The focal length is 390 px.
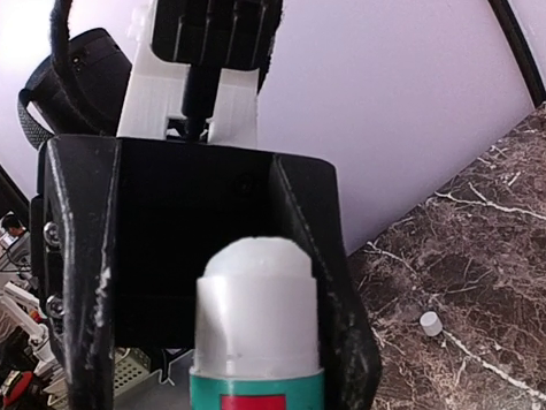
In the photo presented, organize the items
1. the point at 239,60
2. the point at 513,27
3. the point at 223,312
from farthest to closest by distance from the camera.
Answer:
the point at 513,27 → the point at 239,60 → the point at 223,312

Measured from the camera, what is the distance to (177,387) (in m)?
0.673

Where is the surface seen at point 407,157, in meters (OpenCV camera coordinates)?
(0.260, -0.093, 0.729)

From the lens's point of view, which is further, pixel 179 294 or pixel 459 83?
pixel 459 83

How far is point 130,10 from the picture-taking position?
0.587 m

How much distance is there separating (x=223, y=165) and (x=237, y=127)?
0.81 inches

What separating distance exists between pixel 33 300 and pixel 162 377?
64.2 centimetres

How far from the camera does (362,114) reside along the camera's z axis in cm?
69.4

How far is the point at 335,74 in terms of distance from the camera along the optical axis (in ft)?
2.192

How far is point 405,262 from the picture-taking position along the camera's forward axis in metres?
0.608

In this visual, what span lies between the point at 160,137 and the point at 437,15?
2.412 ft

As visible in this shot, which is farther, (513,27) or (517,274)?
(513,27)

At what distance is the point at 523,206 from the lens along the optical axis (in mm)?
520

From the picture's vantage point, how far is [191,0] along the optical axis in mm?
101

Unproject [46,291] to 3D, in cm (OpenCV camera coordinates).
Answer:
(-7.6, 2.9, 11.6)

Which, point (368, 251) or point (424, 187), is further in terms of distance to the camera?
point (424, 187)

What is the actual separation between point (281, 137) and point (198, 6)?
23.06 inches

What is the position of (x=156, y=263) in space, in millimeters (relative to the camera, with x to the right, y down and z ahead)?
(-36, 18, 117)

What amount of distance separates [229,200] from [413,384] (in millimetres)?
398

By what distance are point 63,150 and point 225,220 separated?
0.177ft

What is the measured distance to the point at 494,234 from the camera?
0.520 metres

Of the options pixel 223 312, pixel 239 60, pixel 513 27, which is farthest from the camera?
pixel 513 27

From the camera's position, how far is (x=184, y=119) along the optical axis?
13.0 cm
